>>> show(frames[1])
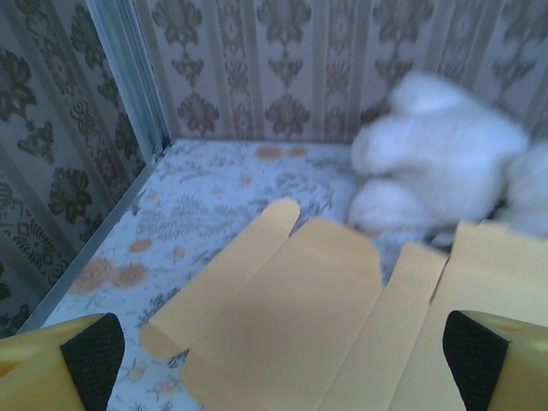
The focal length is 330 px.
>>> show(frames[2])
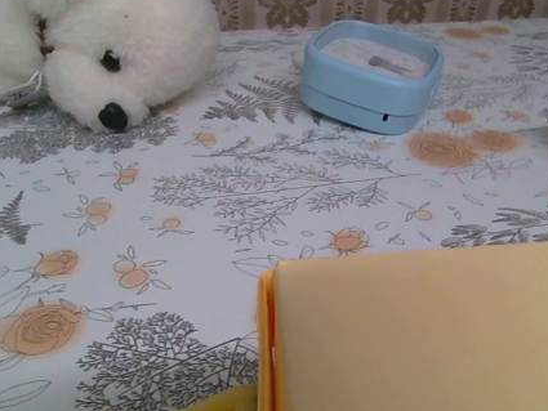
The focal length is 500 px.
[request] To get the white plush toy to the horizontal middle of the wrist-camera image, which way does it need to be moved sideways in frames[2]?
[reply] right
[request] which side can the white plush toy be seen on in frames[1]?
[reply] right
